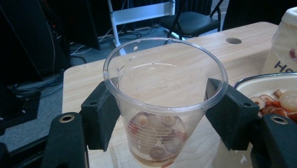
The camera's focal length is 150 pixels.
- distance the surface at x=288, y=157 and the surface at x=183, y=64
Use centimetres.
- approx 8.2 cm
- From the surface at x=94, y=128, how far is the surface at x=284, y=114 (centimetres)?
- It's about 15.6 cm.
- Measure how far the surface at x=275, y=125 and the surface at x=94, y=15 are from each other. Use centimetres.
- approx 211.2 cm
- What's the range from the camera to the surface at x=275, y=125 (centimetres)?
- Its depth is about 6.2 cm.
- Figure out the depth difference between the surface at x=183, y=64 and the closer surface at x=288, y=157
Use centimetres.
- 7.1 cm behind.
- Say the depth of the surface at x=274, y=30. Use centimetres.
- It's roughly 56.2 cm from the lens.
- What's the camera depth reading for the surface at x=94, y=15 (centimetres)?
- Its depth is about 185.4 cm.
